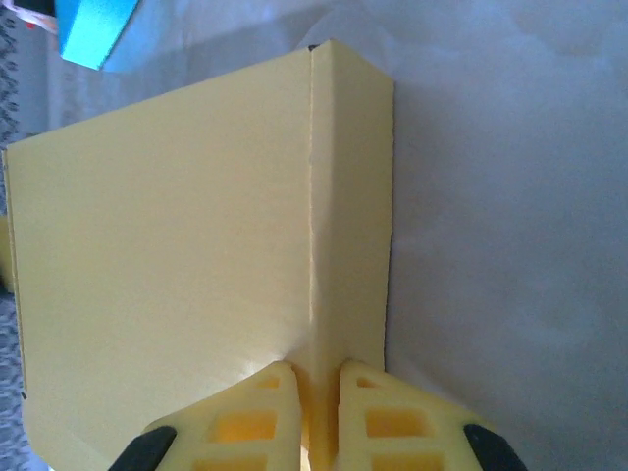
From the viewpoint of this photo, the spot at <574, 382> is 74 millimeters away.
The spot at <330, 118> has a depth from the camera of 80 millimeters.
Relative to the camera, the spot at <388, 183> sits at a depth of 101 millimeters.
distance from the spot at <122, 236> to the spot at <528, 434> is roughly 127 millimeters
